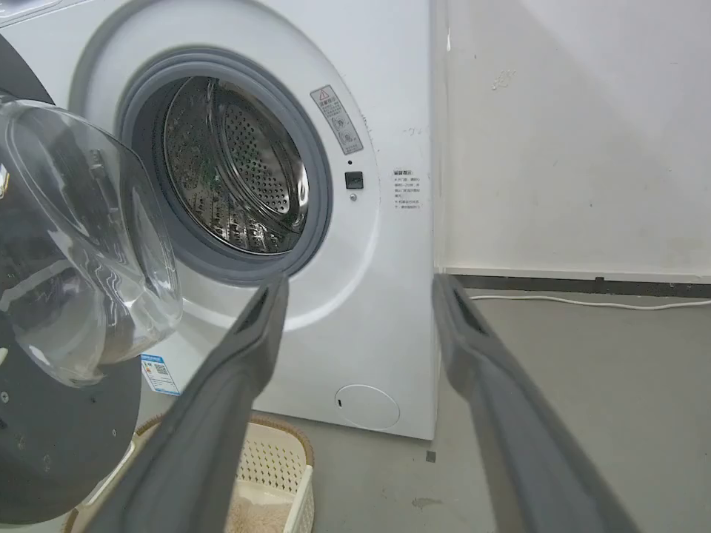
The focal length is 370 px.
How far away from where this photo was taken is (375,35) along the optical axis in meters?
0.353

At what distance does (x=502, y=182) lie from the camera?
90.2 cm

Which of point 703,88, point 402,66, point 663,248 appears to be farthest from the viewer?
point 663,248

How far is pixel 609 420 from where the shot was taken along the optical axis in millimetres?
650

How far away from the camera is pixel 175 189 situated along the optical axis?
2.009 feet

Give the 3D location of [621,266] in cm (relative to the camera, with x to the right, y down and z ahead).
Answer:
(67.6, -0.1, 92.4)

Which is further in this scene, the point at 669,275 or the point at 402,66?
the point at 669,275

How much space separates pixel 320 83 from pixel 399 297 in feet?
0.921

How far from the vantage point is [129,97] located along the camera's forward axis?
481 mm

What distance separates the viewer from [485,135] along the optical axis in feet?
2.819

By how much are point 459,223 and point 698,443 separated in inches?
25.26

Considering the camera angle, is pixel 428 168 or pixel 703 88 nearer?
pixel 428 168

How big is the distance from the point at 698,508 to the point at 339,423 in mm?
556

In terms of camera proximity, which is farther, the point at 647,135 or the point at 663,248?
the point at 663,248

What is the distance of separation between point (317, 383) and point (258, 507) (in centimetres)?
19.7

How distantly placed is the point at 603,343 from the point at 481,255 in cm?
35.1

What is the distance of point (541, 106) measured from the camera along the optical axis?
800 millimetres

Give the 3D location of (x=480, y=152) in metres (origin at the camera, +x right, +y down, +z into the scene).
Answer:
(0.301, -0.277, 0.881)

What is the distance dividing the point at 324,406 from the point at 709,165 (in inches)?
37.46

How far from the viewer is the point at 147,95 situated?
1.547ft

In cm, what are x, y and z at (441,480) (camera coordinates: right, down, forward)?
(13.9, 34.9, 59.3)

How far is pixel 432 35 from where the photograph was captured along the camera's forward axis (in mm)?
347

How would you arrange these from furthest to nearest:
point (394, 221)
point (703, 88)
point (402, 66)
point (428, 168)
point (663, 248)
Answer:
1. point (663, 248)
2. point (703, 88)
3. point (394, 221)
4. point (428, 168)
5. point (402, 66)
